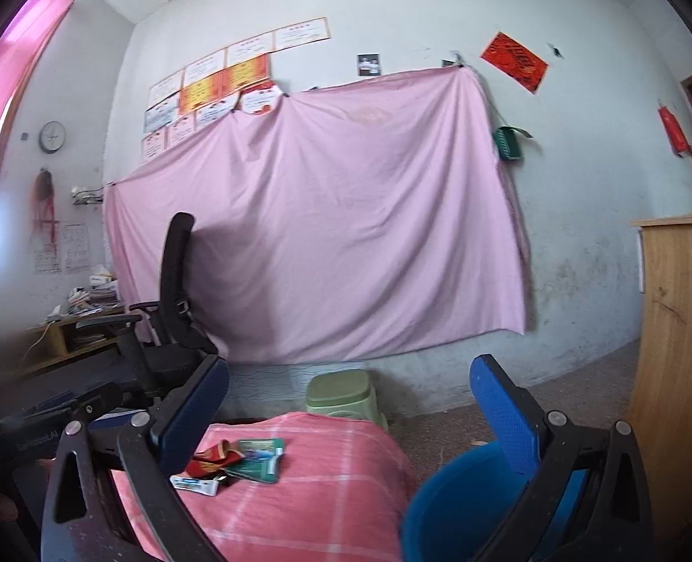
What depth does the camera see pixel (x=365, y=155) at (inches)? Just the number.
39.0
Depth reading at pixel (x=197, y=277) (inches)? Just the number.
42.8
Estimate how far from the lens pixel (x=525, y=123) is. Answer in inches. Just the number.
36.1
